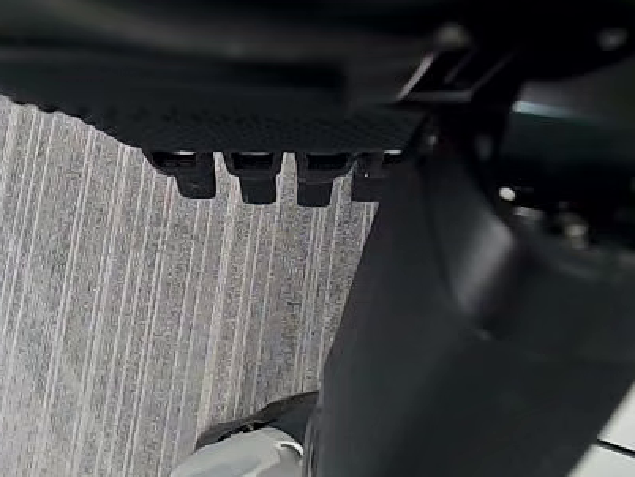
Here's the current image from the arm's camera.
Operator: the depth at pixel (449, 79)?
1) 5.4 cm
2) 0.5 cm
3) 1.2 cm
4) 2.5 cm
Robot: 1
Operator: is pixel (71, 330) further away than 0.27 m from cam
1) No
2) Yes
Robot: 2
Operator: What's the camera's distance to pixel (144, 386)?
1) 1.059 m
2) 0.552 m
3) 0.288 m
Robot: 2
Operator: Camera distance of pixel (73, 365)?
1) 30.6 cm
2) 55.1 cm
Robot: 2
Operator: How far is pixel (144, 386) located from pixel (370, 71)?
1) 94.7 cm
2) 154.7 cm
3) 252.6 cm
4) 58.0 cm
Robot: 4
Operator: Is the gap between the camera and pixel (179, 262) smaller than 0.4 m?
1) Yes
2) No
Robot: 2
